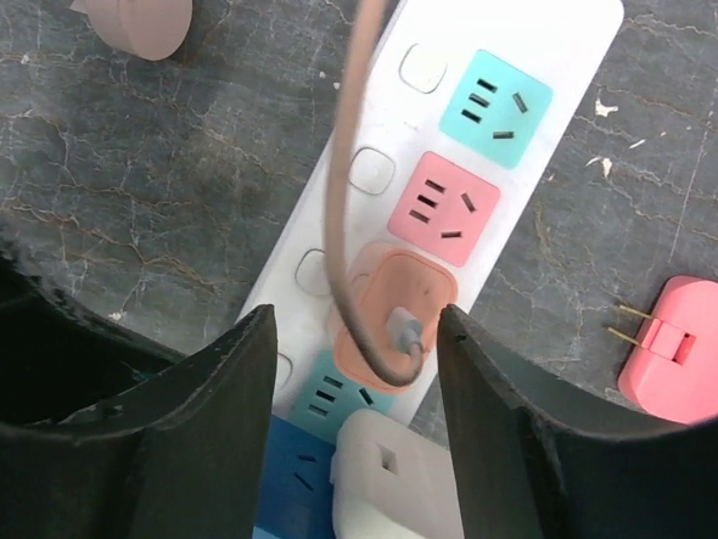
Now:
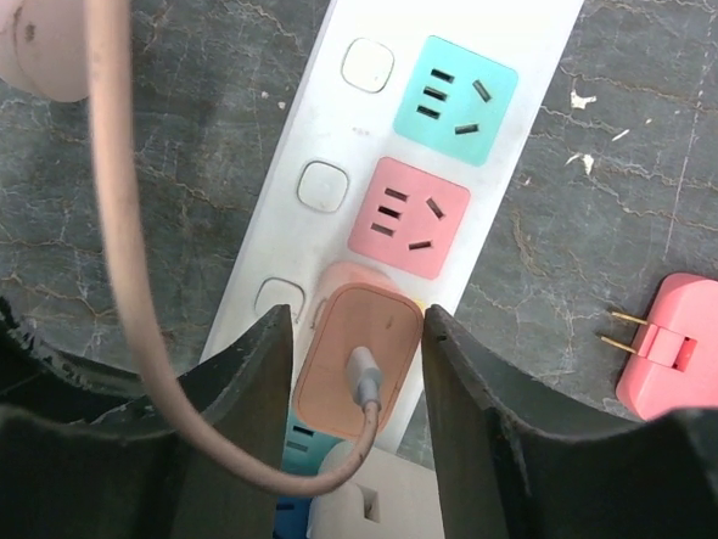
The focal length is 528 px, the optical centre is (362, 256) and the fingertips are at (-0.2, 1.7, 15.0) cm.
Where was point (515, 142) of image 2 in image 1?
[544, 151]
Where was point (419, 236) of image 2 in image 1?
[451, 226]
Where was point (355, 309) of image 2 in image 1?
[397, 273]
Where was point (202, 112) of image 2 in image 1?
[264, 84]
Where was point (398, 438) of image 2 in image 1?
[413, 409]
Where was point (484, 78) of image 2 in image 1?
[523, 92]
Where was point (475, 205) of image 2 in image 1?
[504, 203]
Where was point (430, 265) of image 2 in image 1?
[458, 254]
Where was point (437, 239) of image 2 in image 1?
[467, 230]
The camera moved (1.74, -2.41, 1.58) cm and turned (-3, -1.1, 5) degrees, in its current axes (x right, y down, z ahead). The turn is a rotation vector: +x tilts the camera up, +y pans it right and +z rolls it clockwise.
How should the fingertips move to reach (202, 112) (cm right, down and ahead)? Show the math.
In image 1: (264, 84)
Lens distortion: small
With the camera's turn undone = (264, 84) rotated by (3, 1.1, -5) degrees = (257, 63)
Parallax in x = 257 - 202 = 55 px
Pixels from centre = 257 - 362 = -105 px
Depth = (focal length · move right - pixels from centre · move ahead) / parallax = (528 · 1.74 - (-105) · 1.58) / 55 = (918.72 - (-165.9)) / 55 = 1084.62 / 55 = 19.7 cm
Right of the camera = (x - centre x) · depth / focal length = (202 - 362) · 19.7 / 528 = -6.0 cm
Down from the camera = (y - centre y) · depth / focal length = (112 - 256) · 19.7 / 528 = -5.4 cm
Offset = (right, down, depth) - fingertips = (-6.0, -5.4, 19.7) - (-0.2, 1.7, 15.0) = (-5.8, -7.1, 4.7) cm
Is that point where the fingertips would close? no
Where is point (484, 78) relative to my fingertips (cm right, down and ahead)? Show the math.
In image 1: (523, 92)
Lens distortion: small
With the camera's turn undone = (523, 92) rotated by (3, 1.1, -5) degrees = (521, 46)
Parallax in x = 521 - 484 = 37 px
Pixels from centre = 521 - 362 = 159 px
Depth = (focal length · move right - pixels from centre · move ahead) / parallax = (528 · 1.74 - 159 · 1.58) / 37 = (918.72 - 251.22) / 37 = 667.5 / 37 = 18.0 cm
Right of the camera = (x - centre x) · depth / focal length = (484 - 362) · 18.0 / 528 = 4.2 cm
Down from the camera = (y - centre y) · depth / focal length = (78 - 256) · 18.0 / 528 = -6.1 cm
Offset = (right, down, depth) - fingertips = (4.2, -6.1, 18.0) - (-0.2, 1.7, 15.0) = (4.4, -7.8, 3.0) cm
Is that point where the fingertips would close? no
